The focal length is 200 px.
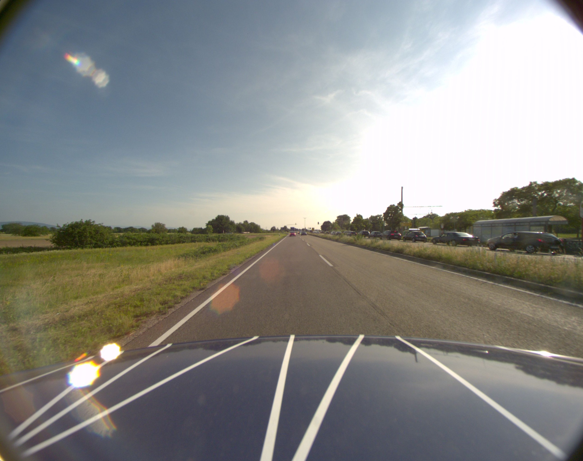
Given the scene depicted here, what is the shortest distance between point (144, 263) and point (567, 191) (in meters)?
53.0

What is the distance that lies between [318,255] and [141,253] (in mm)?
18387

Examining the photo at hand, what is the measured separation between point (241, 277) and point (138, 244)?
30985mm

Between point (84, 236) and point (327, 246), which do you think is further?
point (84, 236)

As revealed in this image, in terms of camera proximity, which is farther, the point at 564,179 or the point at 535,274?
the point at 564,179

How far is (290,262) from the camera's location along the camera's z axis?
11077 millimetres

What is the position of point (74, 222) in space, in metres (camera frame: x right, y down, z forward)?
(-31.36, -1.49, 29.44)

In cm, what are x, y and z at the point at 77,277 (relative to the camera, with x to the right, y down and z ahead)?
(-1178, 244, 1119)

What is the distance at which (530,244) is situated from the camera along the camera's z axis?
43.8ft

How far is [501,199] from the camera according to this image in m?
35.4

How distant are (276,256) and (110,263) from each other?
42.2 feet

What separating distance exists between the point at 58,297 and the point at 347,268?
448 inches

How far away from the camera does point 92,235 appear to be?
28.0m

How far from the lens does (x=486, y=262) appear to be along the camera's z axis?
6.66m

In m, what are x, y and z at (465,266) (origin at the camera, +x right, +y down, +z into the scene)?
(6.05, 1.17, 7.15)

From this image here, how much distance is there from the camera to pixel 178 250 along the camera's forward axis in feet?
75.1

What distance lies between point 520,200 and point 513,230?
1862 centimetres

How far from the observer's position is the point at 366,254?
1320cm

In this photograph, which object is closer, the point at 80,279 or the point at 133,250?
the point at 80,279

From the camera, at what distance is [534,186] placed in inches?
1292

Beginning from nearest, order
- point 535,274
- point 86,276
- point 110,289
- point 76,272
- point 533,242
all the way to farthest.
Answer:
point 535,274, point 110,289, point 86,276, point 76,272, point 533,242

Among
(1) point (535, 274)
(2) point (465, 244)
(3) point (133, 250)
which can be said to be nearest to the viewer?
(1) point (535, 274)

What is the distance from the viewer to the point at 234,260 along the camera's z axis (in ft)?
41.3
